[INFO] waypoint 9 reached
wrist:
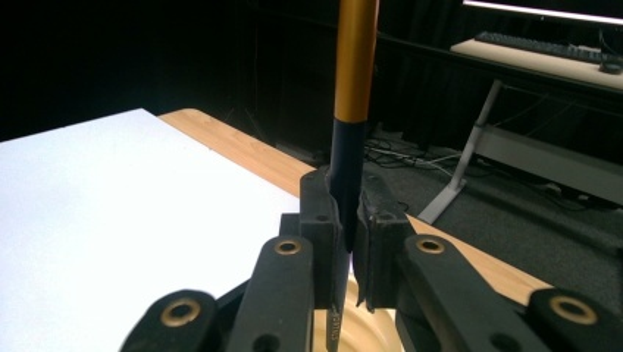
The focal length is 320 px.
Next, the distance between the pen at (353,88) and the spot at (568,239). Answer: Estimated: 1.853 meters.
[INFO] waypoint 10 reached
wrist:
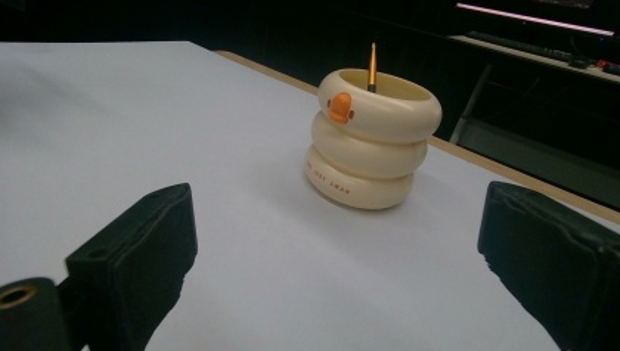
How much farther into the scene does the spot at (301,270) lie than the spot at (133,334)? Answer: 0.149 meters more distance.
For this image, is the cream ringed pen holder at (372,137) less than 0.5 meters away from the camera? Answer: Yes.
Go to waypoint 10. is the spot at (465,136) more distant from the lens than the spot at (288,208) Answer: Yes.
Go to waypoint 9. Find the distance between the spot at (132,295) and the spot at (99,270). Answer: About 0.048 meters apart.
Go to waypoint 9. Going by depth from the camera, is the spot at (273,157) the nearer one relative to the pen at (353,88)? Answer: No.
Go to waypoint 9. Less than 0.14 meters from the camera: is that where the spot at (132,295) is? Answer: No.
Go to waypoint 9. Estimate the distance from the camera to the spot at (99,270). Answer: About 0.290 meters from the camera.
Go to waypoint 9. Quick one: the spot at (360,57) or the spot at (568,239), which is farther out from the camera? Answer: The spot at (568,239) is deeper.
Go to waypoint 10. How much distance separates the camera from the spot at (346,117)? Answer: Roughly 0.236 meters.
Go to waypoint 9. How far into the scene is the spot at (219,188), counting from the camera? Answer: Looks like 0.408 meters.
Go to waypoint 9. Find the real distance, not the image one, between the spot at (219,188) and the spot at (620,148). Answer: Close to 1.750 meters.
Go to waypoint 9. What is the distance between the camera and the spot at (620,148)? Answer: Estimated at 1.372 meters.
